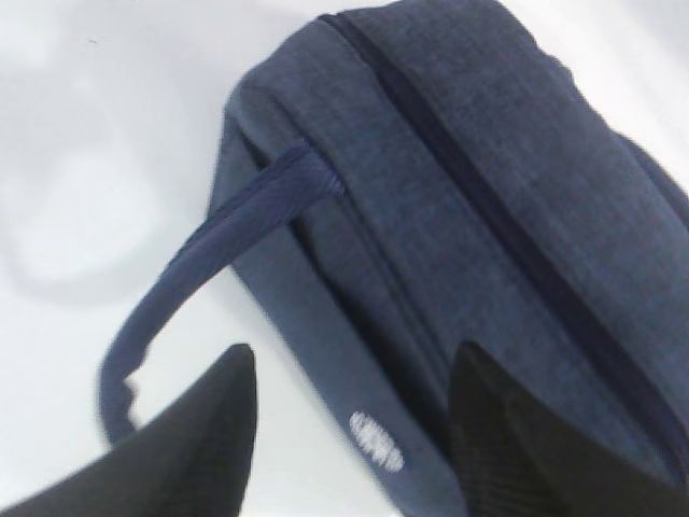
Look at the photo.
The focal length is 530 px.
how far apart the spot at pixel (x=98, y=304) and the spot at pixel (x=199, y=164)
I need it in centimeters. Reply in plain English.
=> The vector from the spot at pixel (x=98, y=304) to the spot at pixel (x=199, y=164) has a length of 11.0 cm.
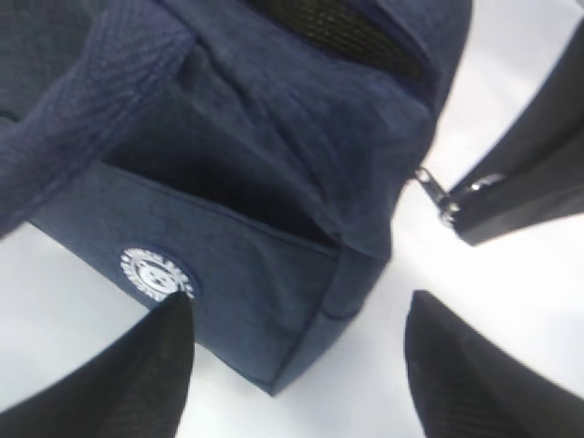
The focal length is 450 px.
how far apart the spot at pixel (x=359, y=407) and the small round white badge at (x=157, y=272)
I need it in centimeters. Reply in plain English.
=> The vector from the spot at pixel (x=359, y=407) to the small round white badge at (x=157, y=272) has a length of 14.0 cm.
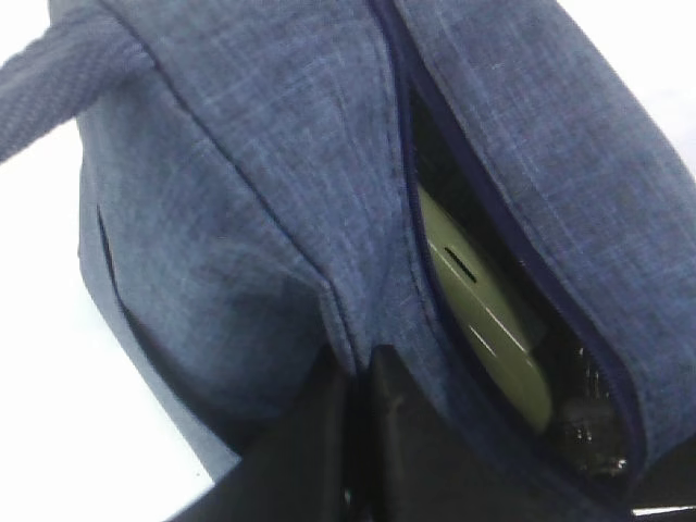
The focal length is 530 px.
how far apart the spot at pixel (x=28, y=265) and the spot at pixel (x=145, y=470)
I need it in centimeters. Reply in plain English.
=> The vector from the spot at pixel (x=28, y=265) to the spot at pixel (x=145, y=470) has a length of 12.1 cm.
